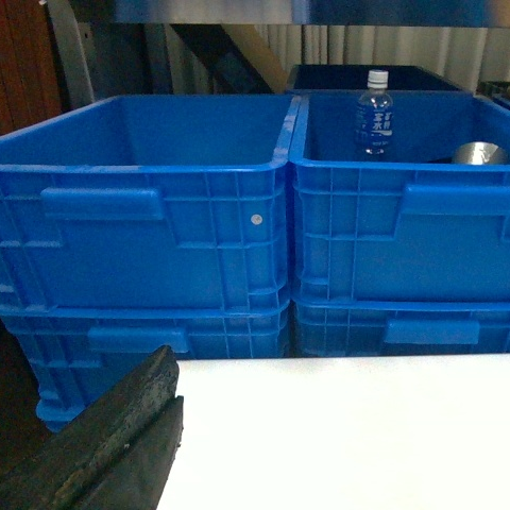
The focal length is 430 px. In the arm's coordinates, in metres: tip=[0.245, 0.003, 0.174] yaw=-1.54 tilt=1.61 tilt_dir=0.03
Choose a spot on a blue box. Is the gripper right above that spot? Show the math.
Blue box: at (142, 201)
Spot straight below the gripper: below the image
Offset right in the image ≈ -0.158 m
Offset up in the image ≈ 0.276 m
Image right, in the arm's axes = (cos(yaw), sin(yaw)) = (cos(-1.54), sin(-1.54)) = (0.031, -1.000)
Image up, in the arm's axes = (-sin(yaw), cos(yaw)) = (1.000, 0.031)
Move = offset right × image right + offset up × image up = -0.158 × (0.031, -1.000) + 0.276 × (1.000, 0.031) = (0.271, 0.167) m
Target = tip + move = (0.245, 0.003) + (0.271, 0.167) = (0.516, 0.170) m
Length of the move = √(0.271² + 0.167²) = 0.318 m
Lined up (within 0.02 m)? 0.318 ≥ 0.02, so no
